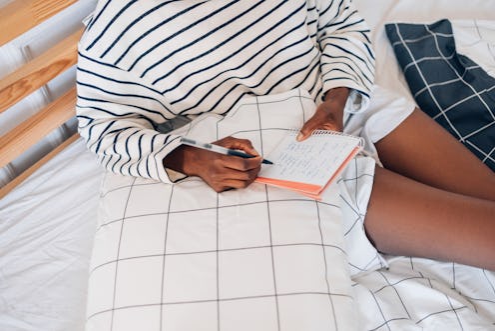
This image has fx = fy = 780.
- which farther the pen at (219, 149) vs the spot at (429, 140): the spot at (429, 140)
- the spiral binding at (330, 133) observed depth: 1.23 m
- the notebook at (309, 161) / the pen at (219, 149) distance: 0.14 m
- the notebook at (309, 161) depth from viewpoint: 1.18 m
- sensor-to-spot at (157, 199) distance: 1.17 m
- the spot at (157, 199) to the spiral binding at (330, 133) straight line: 0.29 m
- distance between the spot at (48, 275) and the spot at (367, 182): 0.53 m
